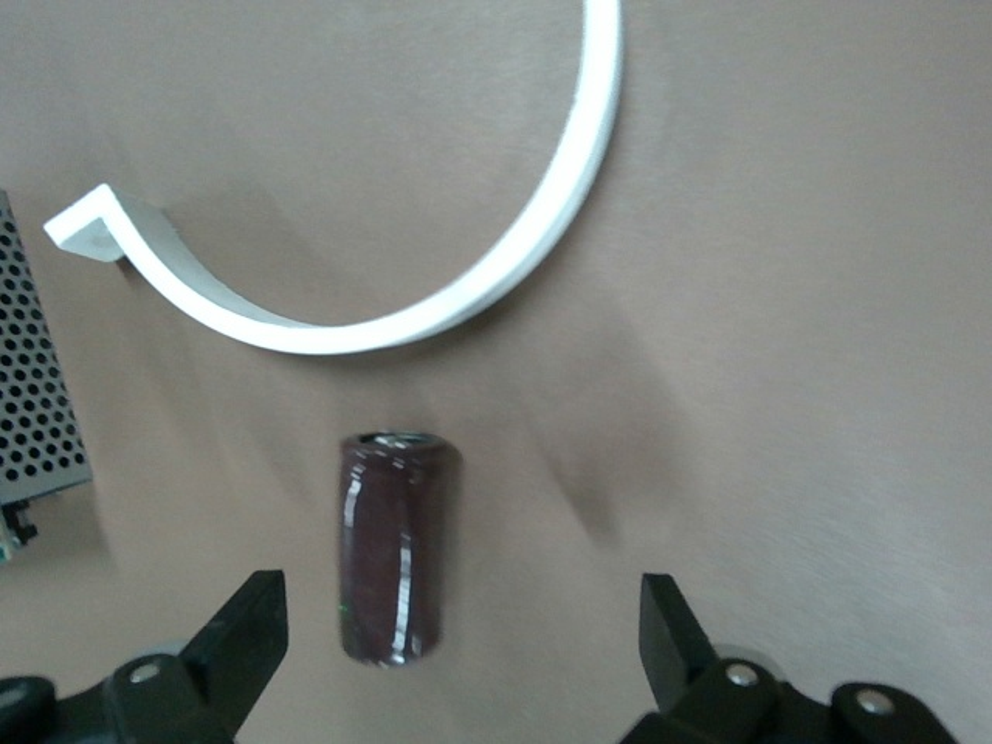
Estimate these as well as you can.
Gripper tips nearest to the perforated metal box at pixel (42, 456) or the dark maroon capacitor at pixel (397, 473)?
It's the dark maroon capacitor that's closer.

